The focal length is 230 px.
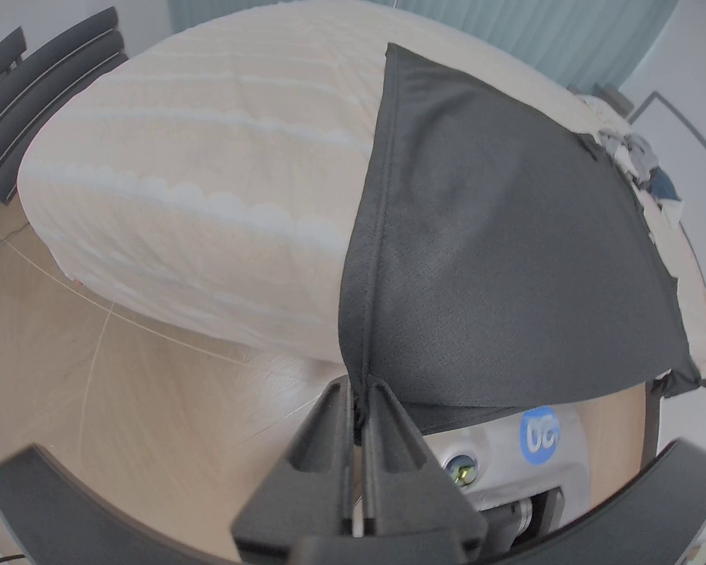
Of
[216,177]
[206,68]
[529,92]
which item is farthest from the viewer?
[529,92]

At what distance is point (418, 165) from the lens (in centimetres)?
14.9

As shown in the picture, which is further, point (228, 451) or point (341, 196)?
point (228, 451)

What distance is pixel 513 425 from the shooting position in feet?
0.833

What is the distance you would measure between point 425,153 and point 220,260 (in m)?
0.161

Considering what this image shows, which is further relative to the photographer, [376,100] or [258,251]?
[376,100]

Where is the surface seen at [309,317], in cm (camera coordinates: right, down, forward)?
(-3.0, 2.4, 16.0)

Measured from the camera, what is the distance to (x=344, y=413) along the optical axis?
0.231ft

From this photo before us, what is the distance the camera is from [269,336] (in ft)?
0.718

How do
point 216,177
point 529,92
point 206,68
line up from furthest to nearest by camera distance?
point 529,92
point 206,68
point 216,177

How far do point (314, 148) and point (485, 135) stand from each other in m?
0.163

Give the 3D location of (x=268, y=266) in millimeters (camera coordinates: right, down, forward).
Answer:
(-49, -9, 130)

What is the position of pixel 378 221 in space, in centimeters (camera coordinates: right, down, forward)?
(1.4, -3.4, 12.9)

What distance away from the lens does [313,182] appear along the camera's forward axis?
13.2 cm

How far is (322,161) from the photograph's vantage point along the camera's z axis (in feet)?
0.453

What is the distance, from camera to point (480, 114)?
7.39 inches

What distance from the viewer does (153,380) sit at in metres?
0.399

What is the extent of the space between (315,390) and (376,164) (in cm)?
46.9

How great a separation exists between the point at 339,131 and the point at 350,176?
0.157ft

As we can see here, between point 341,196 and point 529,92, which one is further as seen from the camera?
point 529,92

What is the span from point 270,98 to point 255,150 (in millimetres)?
74

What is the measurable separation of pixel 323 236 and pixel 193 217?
3.16 inches

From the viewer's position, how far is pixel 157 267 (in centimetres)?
14.6
